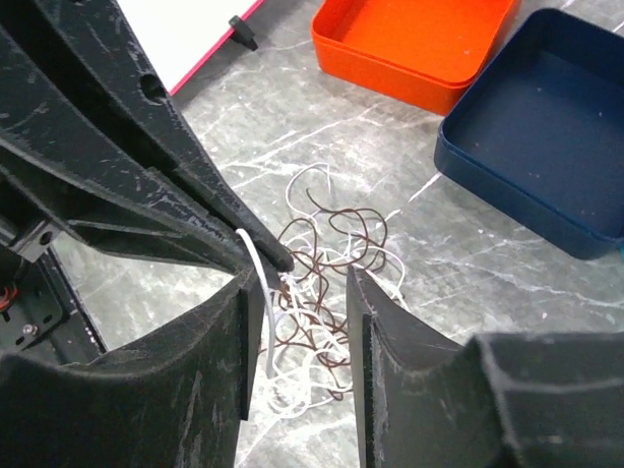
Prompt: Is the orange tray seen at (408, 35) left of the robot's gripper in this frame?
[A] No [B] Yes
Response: [A]

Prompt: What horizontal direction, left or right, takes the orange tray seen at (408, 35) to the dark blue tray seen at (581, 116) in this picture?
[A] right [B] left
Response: [A]

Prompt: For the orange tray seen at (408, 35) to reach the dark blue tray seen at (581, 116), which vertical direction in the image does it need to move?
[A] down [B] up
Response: [A]

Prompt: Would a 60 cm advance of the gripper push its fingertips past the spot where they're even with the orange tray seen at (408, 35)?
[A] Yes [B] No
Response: [A]

